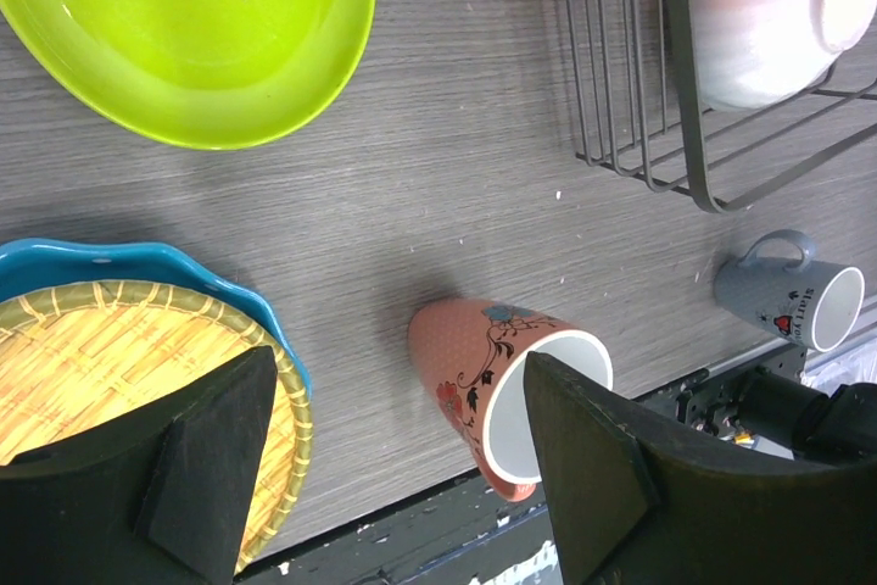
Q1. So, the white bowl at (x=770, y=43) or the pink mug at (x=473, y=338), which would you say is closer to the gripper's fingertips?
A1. pink mug

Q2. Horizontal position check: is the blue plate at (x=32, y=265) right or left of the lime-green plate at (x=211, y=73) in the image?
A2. left

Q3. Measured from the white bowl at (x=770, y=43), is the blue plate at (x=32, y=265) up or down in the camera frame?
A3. down

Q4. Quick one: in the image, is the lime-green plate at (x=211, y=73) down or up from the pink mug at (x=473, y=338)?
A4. up

